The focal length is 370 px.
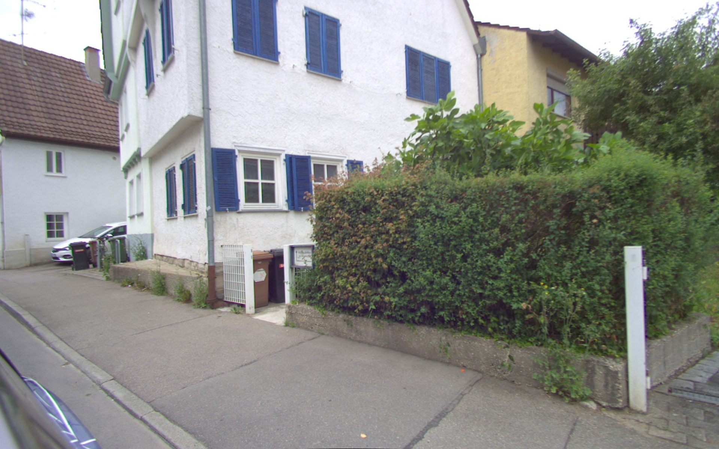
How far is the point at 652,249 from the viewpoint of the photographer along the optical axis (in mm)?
2623

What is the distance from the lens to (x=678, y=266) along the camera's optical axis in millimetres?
2782

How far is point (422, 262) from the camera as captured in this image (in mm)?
3606

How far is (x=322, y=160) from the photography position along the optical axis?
25.7ft

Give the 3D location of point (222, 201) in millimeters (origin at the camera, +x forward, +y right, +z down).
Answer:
(6342, -2229, -358)

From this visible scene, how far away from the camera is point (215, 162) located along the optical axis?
6280mm

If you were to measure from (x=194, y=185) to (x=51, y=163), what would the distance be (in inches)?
616

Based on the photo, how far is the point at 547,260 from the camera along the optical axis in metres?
3.16

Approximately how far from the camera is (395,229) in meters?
3.82

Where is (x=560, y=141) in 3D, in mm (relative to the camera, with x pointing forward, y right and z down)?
(3603, 1996, -764)

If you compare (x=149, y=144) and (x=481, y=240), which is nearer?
(x=481, y=240)

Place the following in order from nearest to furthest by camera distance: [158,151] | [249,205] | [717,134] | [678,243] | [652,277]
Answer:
[652,277]
[678,243]
[249,205]
[717,134]
[158,151]

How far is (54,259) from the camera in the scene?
1436 centimetres

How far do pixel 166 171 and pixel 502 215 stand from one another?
7.99 metres

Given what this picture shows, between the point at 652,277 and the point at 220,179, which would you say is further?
the point at 220,179

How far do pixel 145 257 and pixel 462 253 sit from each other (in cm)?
993

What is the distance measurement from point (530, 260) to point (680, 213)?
1.16 m

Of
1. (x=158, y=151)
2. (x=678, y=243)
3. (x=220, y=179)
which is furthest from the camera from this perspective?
(x=158, y=151)

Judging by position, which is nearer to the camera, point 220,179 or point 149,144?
point 220,179

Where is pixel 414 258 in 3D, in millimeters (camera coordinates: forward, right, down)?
(3680, 597, 339)

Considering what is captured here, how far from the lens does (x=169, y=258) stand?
8.50 m

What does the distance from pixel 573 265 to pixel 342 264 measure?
7.44ft

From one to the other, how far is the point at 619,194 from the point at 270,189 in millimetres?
5615
